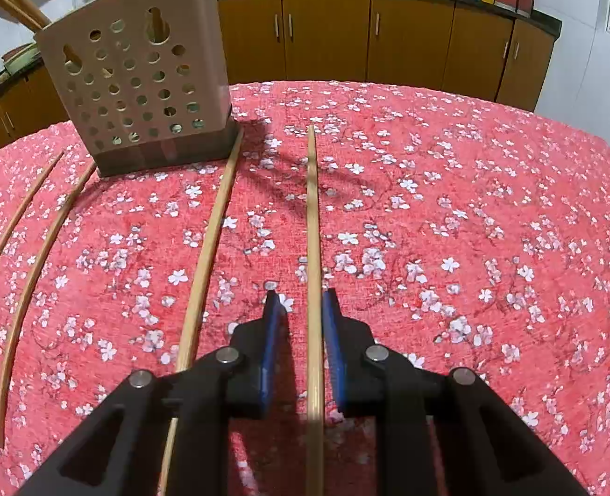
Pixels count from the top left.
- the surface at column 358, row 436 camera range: 9.6 centimetres
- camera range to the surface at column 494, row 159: 20.6 centimetres
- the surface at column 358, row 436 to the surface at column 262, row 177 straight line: 16.1 centimetres
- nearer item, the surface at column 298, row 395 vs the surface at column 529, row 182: The surface at column 298, row 395
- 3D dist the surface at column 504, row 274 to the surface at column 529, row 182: 11.9 centimetres
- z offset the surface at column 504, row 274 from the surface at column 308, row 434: 4.0 centimetres
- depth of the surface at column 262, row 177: 18.7 centimetres
